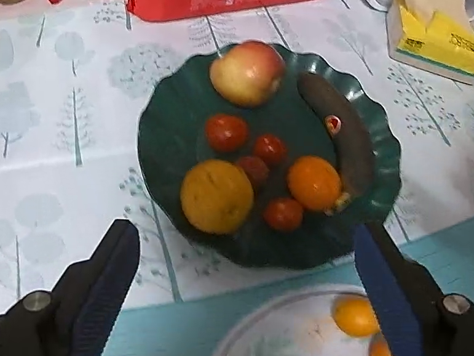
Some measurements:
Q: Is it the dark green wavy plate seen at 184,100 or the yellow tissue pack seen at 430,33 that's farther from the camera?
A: I'd go with the yellow tissue pack.
